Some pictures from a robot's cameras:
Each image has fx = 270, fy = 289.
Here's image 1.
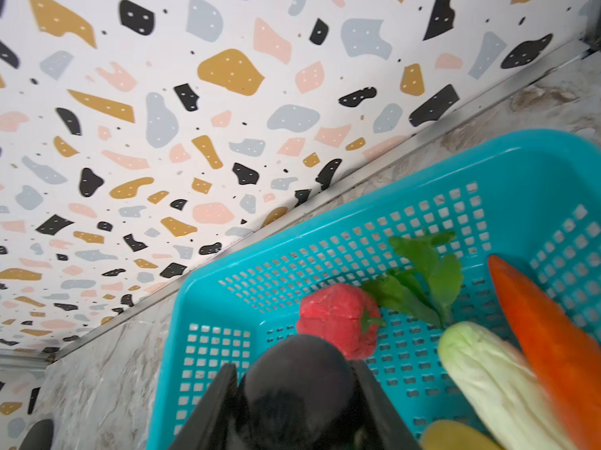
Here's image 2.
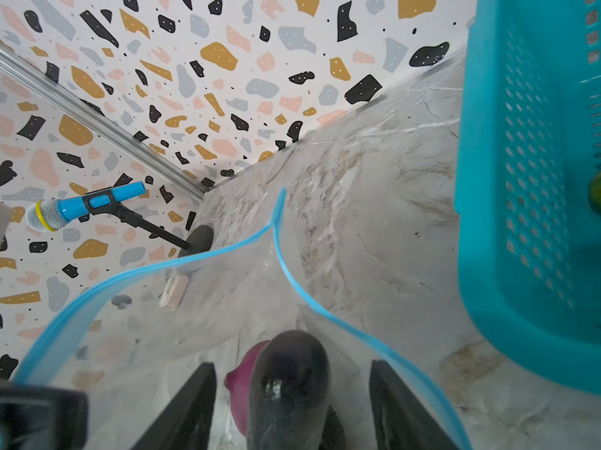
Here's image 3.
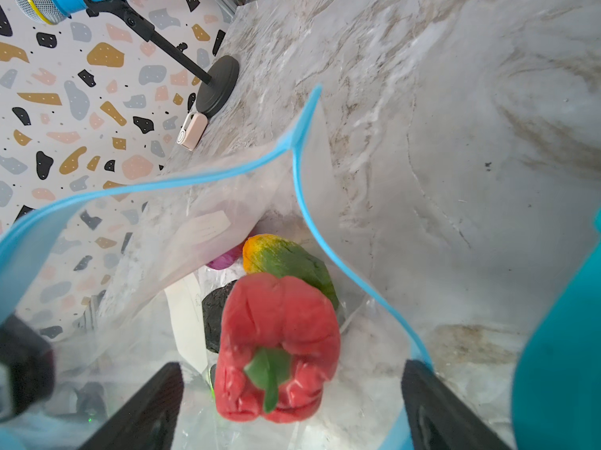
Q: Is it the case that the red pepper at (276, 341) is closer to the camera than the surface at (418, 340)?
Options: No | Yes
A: Yes
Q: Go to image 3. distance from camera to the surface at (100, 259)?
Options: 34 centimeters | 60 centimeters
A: 60 centimeters
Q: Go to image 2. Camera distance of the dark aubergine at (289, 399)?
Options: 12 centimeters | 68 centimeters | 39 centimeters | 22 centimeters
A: 12 centimeters
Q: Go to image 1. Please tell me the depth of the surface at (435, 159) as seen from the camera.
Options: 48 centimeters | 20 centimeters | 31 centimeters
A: 31 centimeters
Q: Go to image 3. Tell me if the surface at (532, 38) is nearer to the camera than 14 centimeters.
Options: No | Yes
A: No
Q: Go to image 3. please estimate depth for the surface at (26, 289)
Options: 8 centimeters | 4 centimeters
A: 8 centimeters
